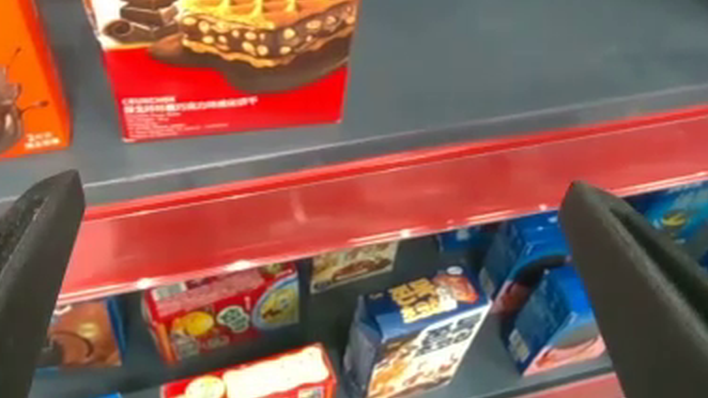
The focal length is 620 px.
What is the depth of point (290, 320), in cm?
61.6
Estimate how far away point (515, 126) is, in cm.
27.8
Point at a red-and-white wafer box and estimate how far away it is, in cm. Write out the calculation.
Pixel: (220, 0)
Edge pixels: (89, 14), (357, 14)
Size in the image = 357 − 89 = 268 px
Actual size ≈ 9.5 cm
Distance = focal length × actual size ÷ size in the image = 620 × 9.5 ÷ 268 = 22.0 cm
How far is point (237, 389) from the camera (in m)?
0.514
